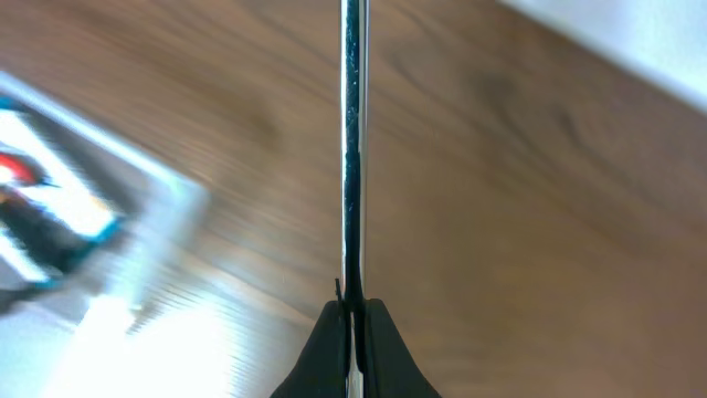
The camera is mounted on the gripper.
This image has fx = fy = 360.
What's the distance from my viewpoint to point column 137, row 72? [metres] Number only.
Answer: 0.307
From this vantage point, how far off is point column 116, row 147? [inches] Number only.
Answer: 12.1
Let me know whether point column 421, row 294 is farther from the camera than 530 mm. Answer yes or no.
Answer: No
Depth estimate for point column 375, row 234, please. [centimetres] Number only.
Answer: 32.2
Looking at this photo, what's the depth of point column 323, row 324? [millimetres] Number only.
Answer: 77
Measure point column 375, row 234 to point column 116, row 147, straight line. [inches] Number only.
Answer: 9.3
